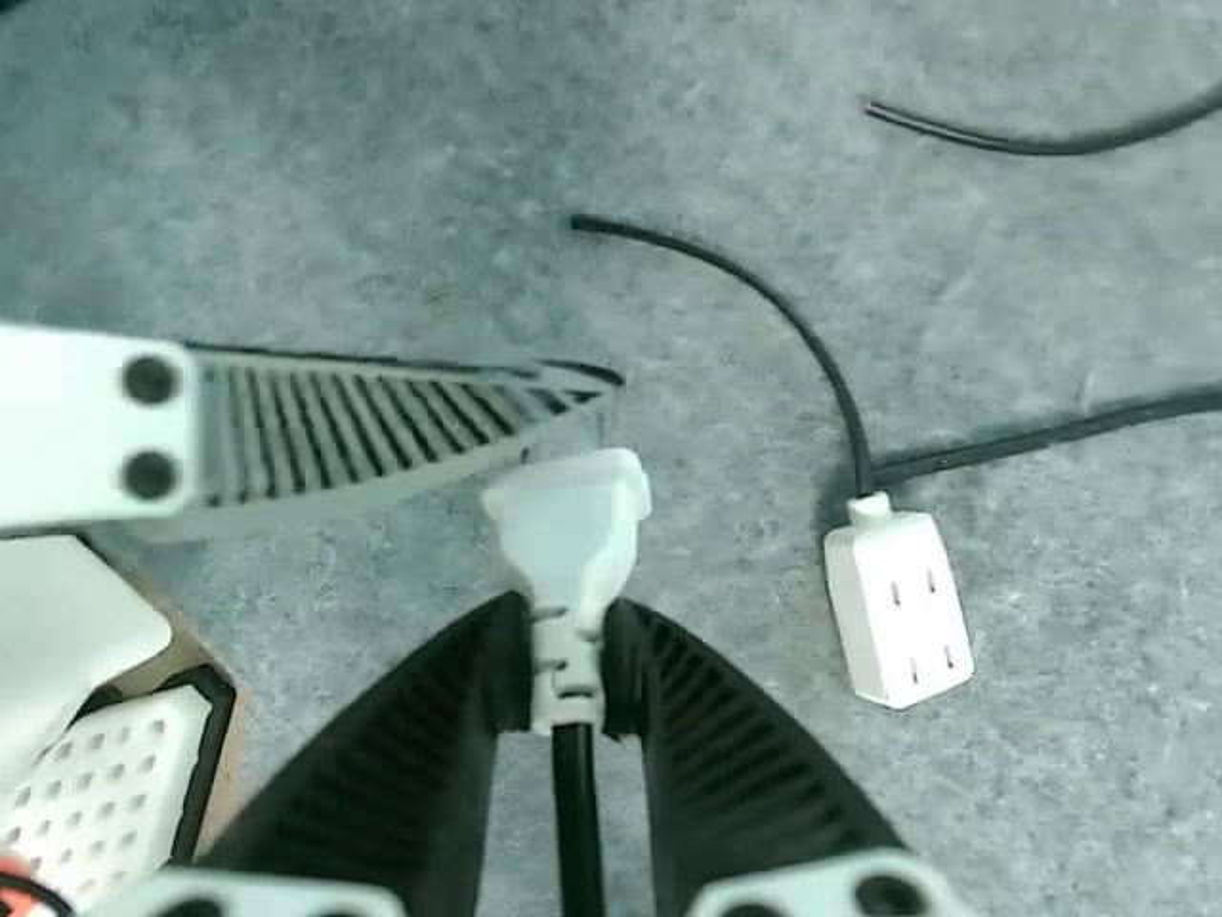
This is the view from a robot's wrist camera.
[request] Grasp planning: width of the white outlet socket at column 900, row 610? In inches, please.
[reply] ~1.3in
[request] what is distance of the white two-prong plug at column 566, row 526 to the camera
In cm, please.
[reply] ~13.8cm
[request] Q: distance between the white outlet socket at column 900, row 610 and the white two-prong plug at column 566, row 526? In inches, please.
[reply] ~4.9in
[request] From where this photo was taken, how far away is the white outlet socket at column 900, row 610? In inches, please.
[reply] ~9.0in
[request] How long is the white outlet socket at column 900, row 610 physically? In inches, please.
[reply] ~2.2in
